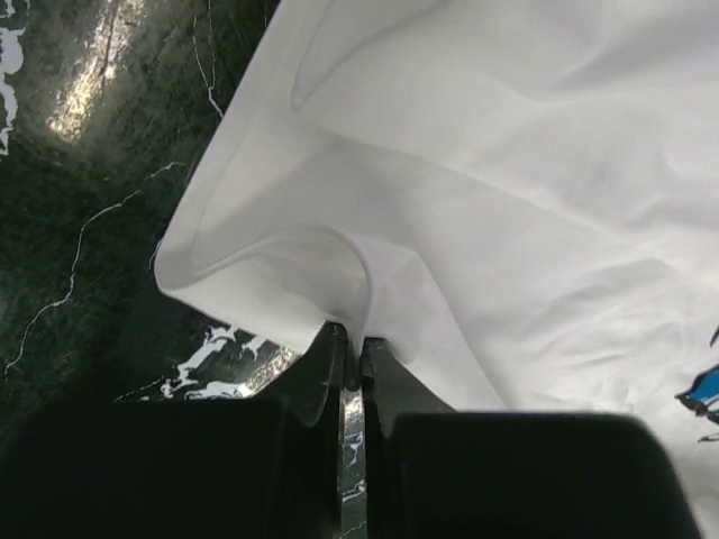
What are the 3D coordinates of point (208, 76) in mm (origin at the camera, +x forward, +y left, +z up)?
(125, 44, 56)

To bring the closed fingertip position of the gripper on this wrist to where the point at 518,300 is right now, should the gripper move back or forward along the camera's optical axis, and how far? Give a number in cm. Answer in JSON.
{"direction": "forward", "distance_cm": 4.8}

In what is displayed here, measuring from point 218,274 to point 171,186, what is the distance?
37 millimetres

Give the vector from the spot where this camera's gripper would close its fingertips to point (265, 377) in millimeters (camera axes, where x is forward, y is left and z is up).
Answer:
(64, 45, -32)

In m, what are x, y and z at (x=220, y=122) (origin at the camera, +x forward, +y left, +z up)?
(0.133, 0.043, 0.046)

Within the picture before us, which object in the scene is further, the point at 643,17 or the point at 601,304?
the point at 601,304

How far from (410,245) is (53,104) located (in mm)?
122

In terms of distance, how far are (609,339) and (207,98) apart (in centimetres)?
21.8

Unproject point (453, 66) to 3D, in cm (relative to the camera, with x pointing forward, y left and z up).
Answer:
(13.1, -2.8, 6.2)

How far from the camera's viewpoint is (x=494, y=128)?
0.145m

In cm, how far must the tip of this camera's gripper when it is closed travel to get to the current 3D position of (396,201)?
4.8

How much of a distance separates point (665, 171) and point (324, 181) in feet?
0.426

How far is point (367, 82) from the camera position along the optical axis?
5.12 inches

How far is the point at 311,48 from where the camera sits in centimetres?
12.3

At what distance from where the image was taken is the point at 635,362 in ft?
0.799

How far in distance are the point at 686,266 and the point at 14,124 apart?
264 mm

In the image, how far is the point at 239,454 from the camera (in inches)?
1.27

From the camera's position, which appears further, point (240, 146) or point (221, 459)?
point (240, 146)

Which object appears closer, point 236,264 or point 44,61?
point 44,61

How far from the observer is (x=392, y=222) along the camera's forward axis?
163 millimetres

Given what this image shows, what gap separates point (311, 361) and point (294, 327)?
79 millimetres

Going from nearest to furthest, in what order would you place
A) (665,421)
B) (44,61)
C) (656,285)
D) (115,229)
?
1. (44,61)
2. (115,229)
3. (656,285)
4. (665,421)

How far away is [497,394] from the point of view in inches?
9.50

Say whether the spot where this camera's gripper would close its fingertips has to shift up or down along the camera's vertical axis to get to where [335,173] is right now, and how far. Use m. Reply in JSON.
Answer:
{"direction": "up", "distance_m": 0.053}

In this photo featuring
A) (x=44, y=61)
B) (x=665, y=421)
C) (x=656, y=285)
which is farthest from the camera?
(x=665, y=421)

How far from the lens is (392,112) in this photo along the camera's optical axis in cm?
13.7

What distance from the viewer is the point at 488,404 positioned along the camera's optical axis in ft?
0.730
